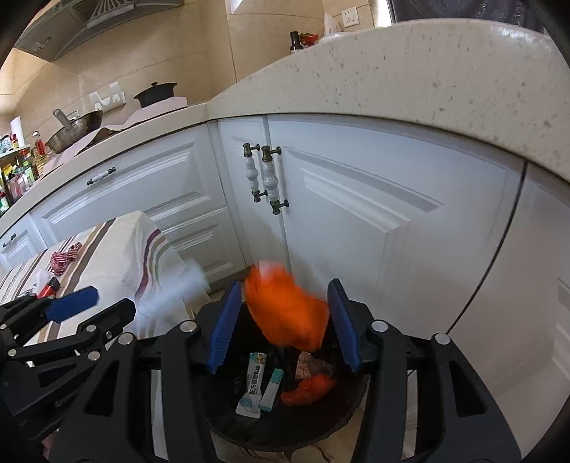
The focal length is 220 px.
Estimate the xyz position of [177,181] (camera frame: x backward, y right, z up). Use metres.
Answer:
(-0.657, -0.358, 0.162)

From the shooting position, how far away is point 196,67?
0.895 m

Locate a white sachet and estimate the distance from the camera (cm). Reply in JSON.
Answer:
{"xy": [254, 386], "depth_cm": 31.1}

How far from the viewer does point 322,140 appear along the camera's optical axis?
0.722 ft

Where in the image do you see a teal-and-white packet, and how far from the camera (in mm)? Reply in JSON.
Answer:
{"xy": [273, 385], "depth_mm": 320}

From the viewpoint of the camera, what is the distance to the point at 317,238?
0.322 m

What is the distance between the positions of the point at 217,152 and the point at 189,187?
15.1 cm

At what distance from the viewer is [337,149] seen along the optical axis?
20.5 cm

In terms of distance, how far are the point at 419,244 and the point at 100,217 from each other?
2.770ft

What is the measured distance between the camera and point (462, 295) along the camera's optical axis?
124mm

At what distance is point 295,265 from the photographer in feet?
1.506

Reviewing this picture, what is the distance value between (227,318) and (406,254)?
16.0 cm

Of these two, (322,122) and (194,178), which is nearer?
(322,122)

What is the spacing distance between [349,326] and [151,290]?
295mm

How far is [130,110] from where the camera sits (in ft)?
2.715

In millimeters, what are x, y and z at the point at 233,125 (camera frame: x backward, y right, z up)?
(-482, -125, 253)

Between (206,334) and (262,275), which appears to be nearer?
(206,334)

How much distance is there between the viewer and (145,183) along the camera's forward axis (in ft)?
1.974
